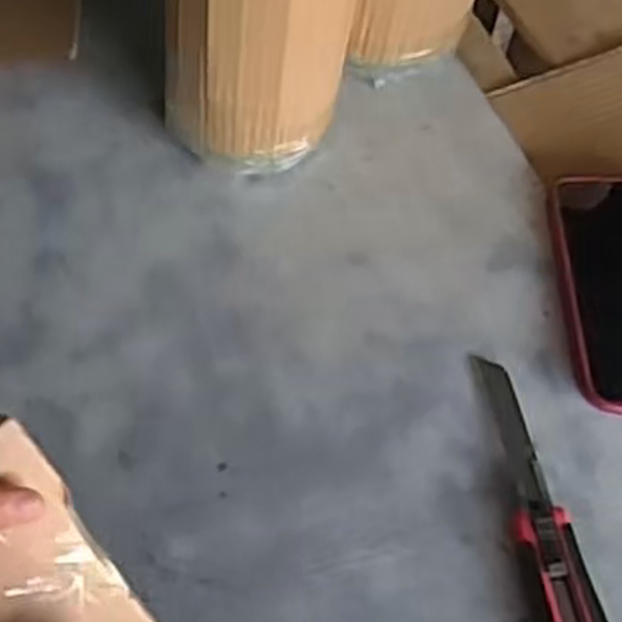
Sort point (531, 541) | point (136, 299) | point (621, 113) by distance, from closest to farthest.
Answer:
point (531, 541) → point (136, 299) → point (621, 113)

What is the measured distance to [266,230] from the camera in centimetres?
67.0

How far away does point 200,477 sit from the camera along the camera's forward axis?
0.599 metres

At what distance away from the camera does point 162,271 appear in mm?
651

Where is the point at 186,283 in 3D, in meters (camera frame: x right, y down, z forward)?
(-0.081, -0.018, 0.646)

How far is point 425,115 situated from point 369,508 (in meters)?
0.278

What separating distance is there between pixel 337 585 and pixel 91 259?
0.829 ft

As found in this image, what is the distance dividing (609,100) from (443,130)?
0.395ft

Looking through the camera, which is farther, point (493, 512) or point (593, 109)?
point (593, 109)

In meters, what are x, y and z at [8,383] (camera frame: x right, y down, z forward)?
(-0.189, 0.046, 0.618)

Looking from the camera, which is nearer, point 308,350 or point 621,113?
point 308,350

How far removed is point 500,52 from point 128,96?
277 mm

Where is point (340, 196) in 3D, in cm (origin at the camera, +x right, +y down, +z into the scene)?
(2.0, -7.8, 68.1)

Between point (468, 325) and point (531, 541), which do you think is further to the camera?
point (468, 325)

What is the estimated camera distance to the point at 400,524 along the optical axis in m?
0.593

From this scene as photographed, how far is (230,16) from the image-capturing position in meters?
0.541

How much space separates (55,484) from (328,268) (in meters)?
0.275

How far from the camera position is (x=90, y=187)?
678 mm

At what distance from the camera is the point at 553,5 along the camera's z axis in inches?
30.41

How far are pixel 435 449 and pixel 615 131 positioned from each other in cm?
27.0

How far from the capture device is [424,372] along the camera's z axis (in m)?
0.633

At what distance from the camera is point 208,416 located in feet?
2.013

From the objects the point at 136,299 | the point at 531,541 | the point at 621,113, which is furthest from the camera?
the point at 621,113
